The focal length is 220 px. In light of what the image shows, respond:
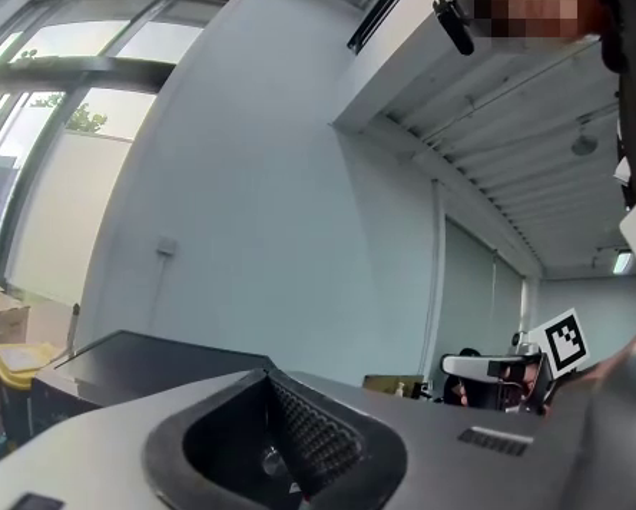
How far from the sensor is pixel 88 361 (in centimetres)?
29.6

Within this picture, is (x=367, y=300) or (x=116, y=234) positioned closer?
(x=116, y=234)

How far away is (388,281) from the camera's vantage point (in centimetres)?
153.2

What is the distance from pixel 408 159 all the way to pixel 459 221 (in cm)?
112.7

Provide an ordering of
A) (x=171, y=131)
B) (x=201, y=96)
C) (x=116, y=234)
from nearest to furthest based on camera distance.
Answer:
(x=116, y=234) < (x=171, y=131) < (x=201, y=96)

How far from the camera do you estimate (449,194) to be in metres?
2.158

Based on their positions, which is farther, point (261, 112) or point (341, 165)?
point (341, 165)

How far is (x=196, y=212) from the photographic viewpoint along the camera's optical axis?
950 mm

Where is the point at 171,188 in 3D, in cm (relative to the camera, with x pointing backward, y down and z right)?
(-89.6, -35.1, -72.1)

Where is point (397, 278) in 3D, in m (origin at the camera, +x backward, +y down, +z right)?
(-1.580, 0.167, 0.579)

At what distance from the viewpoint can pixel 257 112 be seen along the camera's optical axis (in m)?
1.190

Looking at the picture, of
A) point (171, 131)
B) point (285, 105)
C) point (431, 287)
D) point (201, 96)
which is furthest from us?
point (431, 287)

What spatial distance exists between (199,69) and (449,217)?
2689 millimetres

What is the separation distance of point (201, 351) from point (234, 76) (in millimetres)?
1660

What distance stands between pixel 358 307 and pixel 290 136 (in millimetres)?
1164

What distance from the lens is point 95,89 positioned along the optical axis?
2.980 ft

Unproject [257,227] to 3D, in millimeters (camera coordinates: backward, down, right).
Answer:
(-1100, -150, -316)

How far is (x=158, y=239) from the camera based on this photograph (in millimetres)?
841

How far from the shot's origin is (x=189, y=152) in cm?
96.2

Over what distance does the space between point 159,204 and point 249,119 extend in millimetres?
756

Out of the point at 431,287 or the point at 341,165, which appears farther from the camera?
the point at 431,287

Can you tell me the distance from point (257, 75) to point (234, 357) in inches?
68.74

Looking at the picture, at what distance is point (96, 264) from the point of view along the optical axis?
0.668 meters
